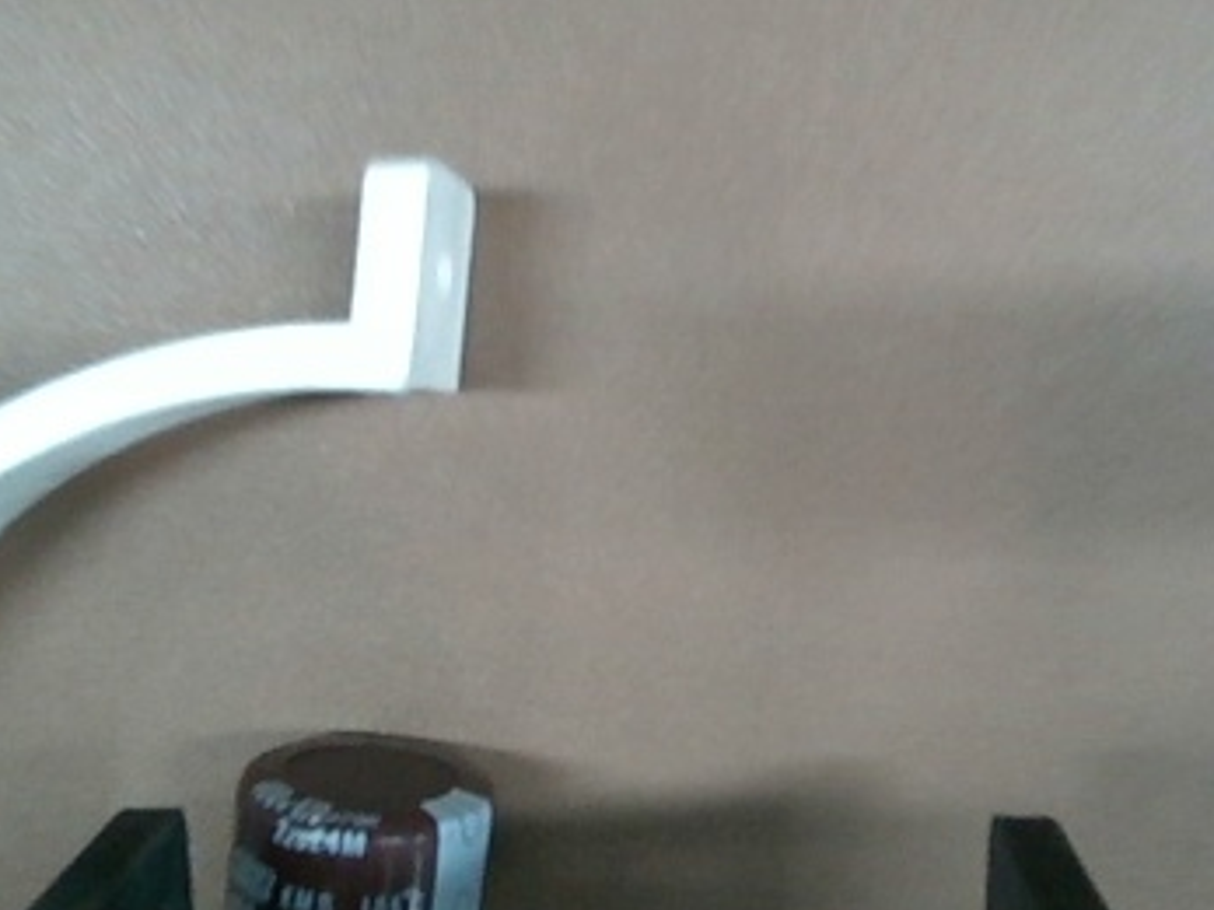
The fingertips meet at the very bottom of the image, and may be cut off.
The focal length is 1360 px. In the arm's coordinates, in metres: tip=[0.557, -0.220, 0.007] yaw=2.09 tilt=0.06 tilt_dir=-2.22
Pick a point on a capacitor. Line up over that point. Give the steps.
Capacitor: at (362, 831)
Spot straight below the gripper: (594, 855)
Gap right in the picture ≈ -0.022 m
Gap up in the picture ≈ 0.014 m
Picture right, in the arm's axes = (cos(yaw), sin(yaw)) = (cos(2.09), sin(2.09)) = (-0.496, 0.868)
Picture up, in the arm's axes = (-sin(yaw), cos(yaw)) = (-0.868, -0.496)
Move = gap right · picture right + gap up · picture up = -0.022 · (-0.496, 0.868) + 0.014 · (-0.868, -0.496) = (-0.001, -0.026) m
Target = tip + move = (0.557, -0.220) + (-0.001, -0.026) = (0.556, -0.246) m
Distance to move = √((-0.001)² + (-0.026)²) = 0.026 m
Lined up before the move (within 0.02 m)? 0.026 ≥ 0.02, so no
